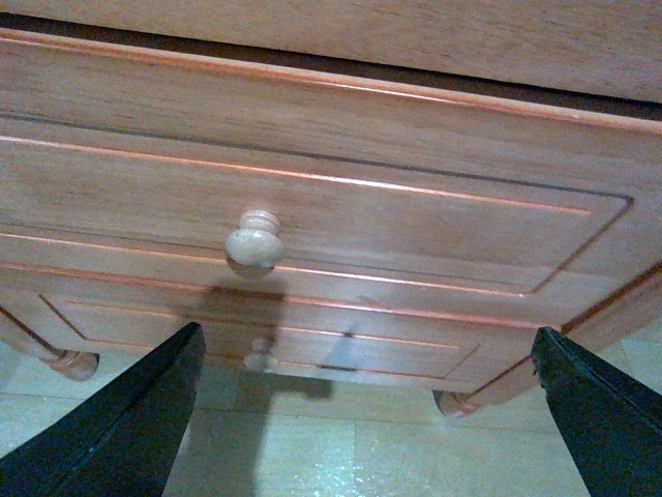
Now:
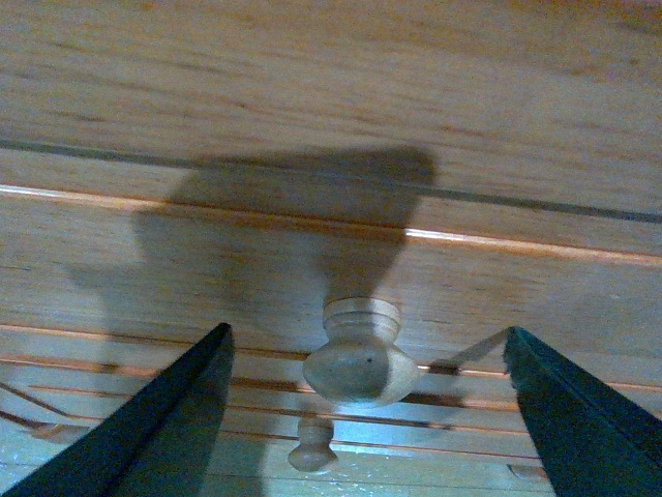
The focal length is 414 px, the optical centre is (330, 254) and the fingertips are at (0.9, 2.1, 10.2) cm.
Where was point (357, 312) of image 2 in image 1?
[253, 216]
